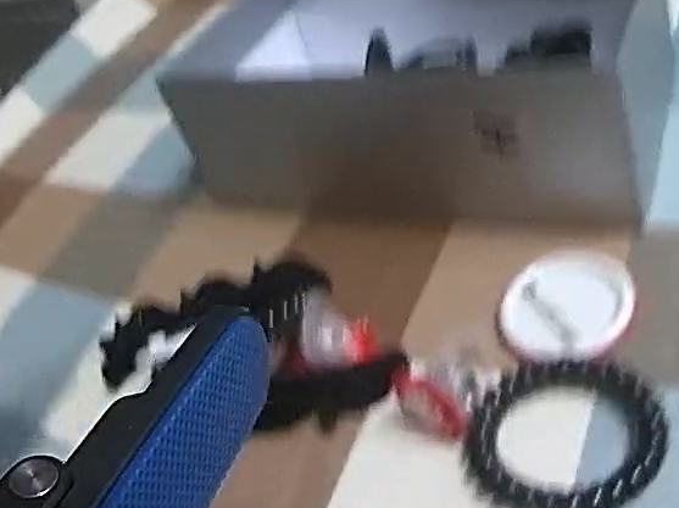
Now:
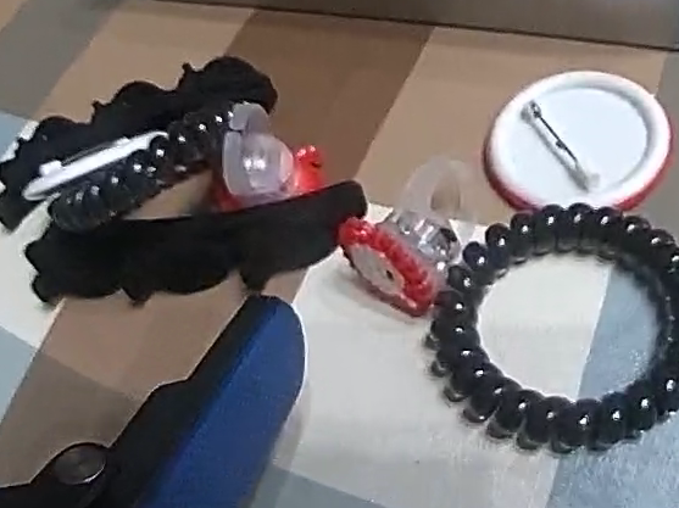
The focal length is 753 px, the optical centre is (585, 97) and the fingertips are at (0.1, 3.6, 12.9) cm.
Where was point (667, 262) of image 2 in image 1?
[633, 390]
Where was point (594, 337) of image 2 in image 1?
[583, 446]
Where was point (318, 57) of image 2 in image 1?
[362, 254]
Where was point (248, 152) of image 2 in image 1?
[318, 333]
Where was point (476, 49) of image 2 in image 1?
[483, 238]
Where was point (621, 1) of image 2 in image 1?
[591, 196]
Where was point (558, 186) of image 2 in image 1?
[552, 342]
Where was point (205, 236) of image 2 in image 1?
[283, 390]
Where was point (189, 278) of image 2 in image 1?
[272, 420]
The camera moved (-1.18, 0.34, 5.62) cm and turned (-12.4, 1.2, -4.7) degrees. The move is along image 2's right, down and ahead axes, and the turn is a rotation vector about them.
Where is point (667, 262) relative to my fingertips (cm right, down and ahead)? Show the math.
In image 1: (633, 390)
Lens distortion: noticeable, but triangulation still works here
Corrected for the turn = (633, 390) rotated by (12.4, -1.2, 4.7) degrees = (599, 216)
Shift in x = 599 − 667 = -68 px
Pixels from centre = 599 − 585 = 14 px
Depth = (focal length × move right − pixels from centre × move ahead) ÷ shift = (753 × (-1.18) − 14 × 5.62) ÷ (-68) = (-888.54 − 78.68) ÷ (-68) = -967.22 ÷ (-68) = 14.2 cm
Right of the camera = (x − centre x) × depth ÷ focal length = (667 − 585) × 14.2 ÷ 753 = 1.5 cm
Down from the camera = (y − centre y) × depth ÷ focal length = (262 − 97) × 14.2 ÷ 753 = 3.1 cm
From the fingertips = (right, down, depth) − fingertips = (1.5, 3.1, 14.2) − (0.1, 3.6, 12.9) = (1.4, -0.5, 1.3) cm
Is that point where the fingertips would close? maybe
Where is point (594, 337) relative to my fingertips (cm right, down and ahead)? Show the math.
In image 1: (583, 446)
Lens distortion: too large to triangulate
Estimated depth ≈ 13.8 cm
Right of the camera ≈ 0.2 cm
Down from the camera ≈ 4.6 cm
From the fingertips = (right, down, depth) − fingertips = (0.2, 4.6, 13.8) − (0.1, 3.6, 12.9) = (0.1, 1.0, 0.9) cm
Is that point where the fingertips would close? maybe
